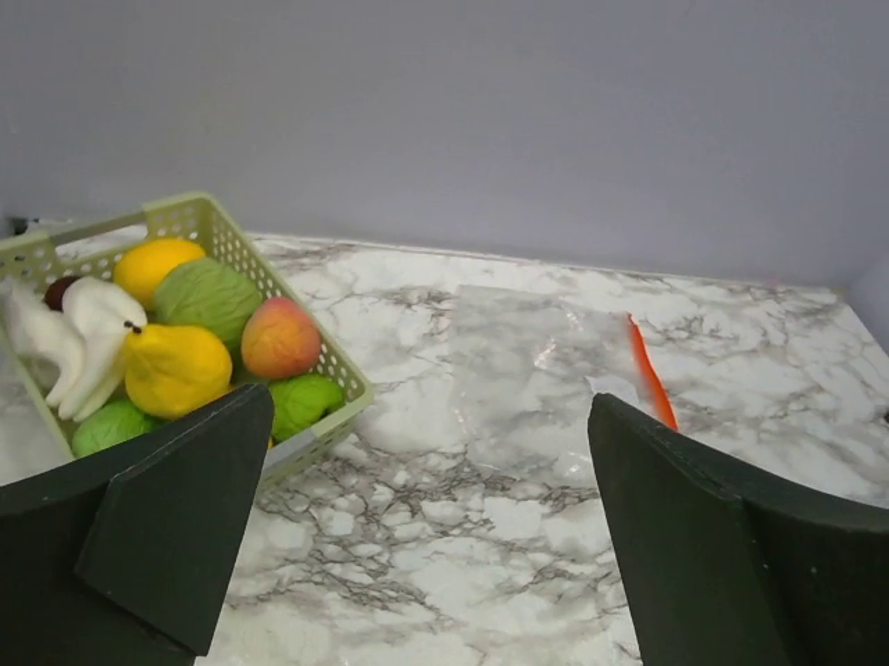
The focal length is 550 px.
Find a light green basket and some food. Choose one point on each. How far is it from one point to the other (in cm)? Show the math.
Light green basket: at (192, 215), depth ≈ 54.5 cm
Food: at (282, 339), depth ≈ 43.4 cm
Gap across the image ≈ 17.7 cm
Depth gap = 54.5 − 43.4 = 11.1 cm
Total distance = √(gap across the image² + depth gap²) = √(17.7² + 11.1²) = 20.9 cm
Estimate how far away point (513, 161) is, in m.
0.621
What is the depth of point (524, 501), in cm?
51.4
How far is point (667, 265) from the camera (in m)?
0.799
